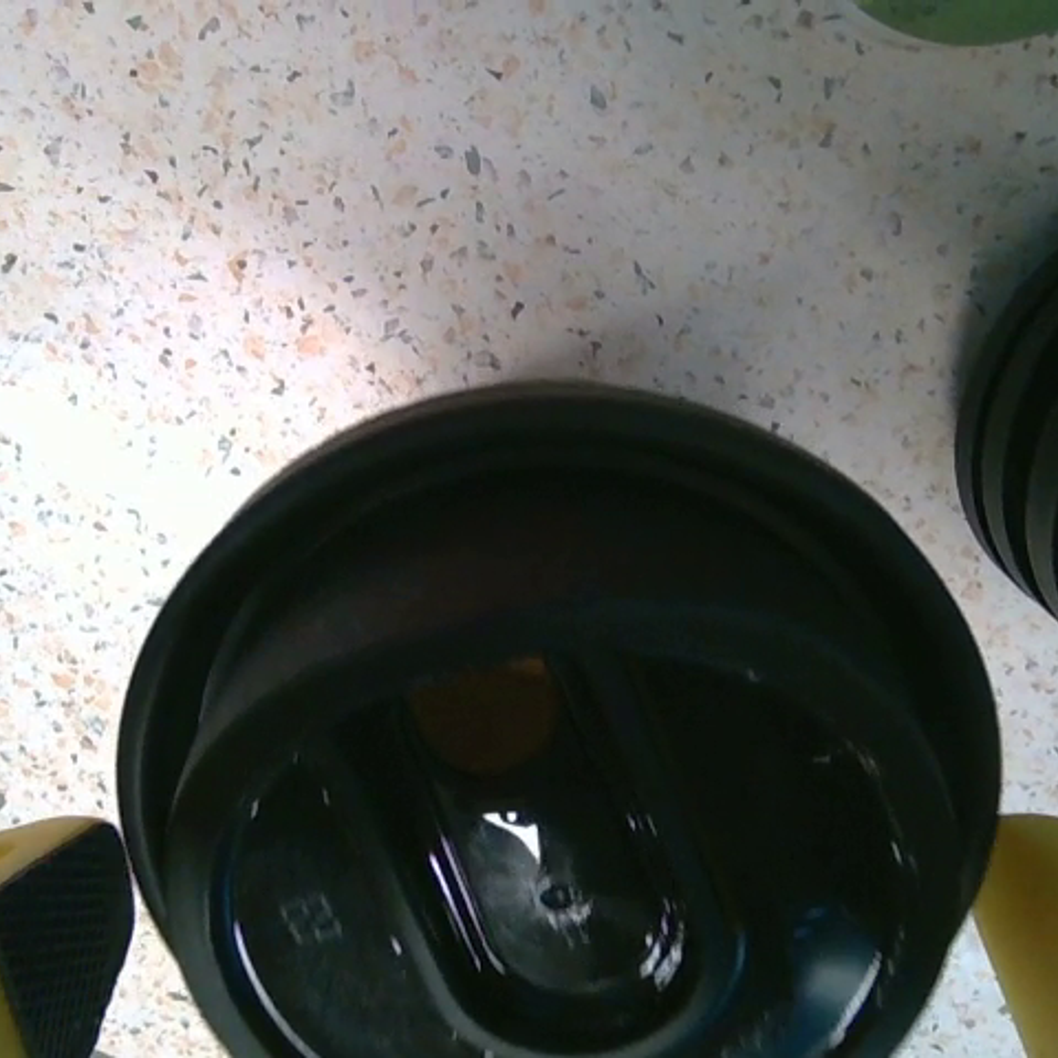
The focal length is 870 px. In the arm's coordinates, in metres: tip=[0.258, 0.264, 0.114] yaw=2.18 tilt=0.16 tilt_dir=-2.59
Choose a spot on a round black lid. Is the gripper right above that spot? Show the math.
Round black lid: pixel (552, 816)
Spot straight below the gripper: (545, 858)
Error right in the image ≈ 0.001 m
Error up in the image ≈ 0.015 m
Image right, in the arm's axes = (cos(yaw), sin(yaw)) = (cos(2.18), sin(2.18)) = (-0.572, 0.820)
Image up, in the arm's axes = (-sin(yaw), cos(yaw)) = (-0.820, -0.572)
Move = error right × image right + error up × image up = 0.001 × (-0.572, 0.820) + 0.015 × (-0.820, -0.572) = (-0.013, -0.008) m
New position = tip + move = (0.258, 0.264) + (-0.013, -0.008) = (0.245, 0.256) m
Distance to move = √((-0.013)² + (-0.008)²) = 0.015 m
Lined up (within 0.02 m)? 0.015 < 0.02, so yes
